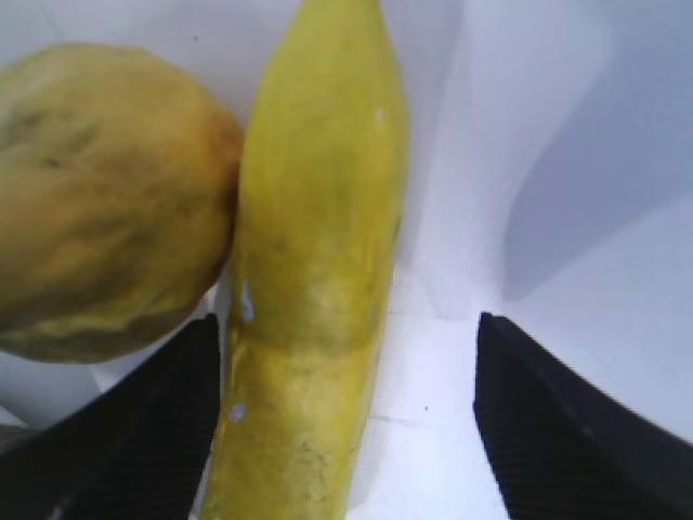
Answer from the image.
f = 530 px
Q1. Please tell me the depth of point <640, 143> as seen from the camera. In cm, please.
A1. 12.7 centimetres.

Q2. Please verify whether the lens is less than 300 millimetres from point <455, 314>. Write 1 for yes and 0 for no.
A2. 1

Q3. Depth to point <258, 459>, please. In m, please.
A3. 0.125 metres.

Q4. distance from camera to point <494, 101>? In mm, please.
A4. 133 millimetres.

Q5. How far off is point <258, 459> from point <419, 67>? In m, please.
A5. 0.104 metres.

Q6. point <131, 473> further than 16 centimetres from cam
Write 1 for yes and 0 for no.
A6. 0

